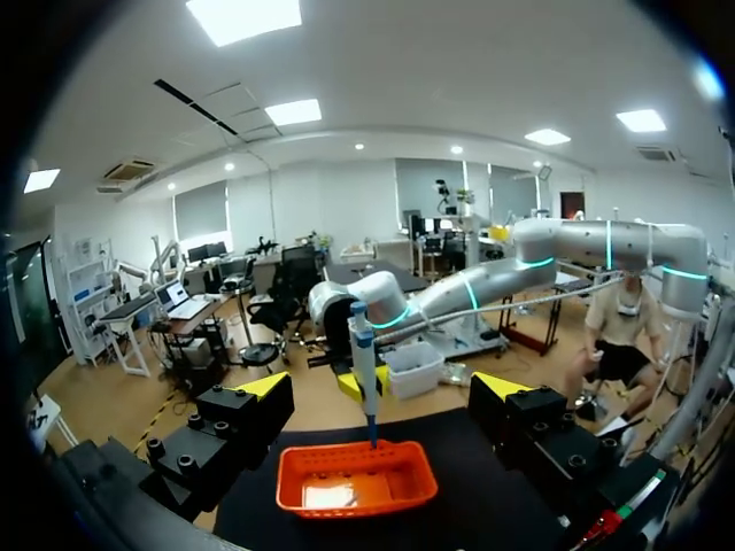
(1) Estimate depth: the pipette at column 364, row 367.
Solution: 26 centimetres
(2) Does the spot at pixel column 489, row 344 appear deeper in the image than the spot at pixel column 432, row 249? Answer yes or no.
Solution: No
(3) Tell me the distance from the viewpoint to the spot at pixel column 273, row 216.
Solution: 458 centimetres
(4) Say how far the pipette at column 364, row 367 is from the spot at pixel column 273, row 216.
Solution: 508 centimetres
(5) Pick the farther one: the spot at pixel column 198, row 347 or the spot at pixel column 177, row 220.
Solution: The spot at pixel column 177, row 220
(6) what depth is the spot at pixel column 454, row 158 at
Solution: 469 centimetres
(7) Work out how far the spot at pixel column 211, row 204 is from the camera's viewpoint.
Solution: 423 centimetres
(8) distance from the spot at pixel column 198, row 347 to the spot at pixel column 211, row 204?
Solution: 390 centimetres
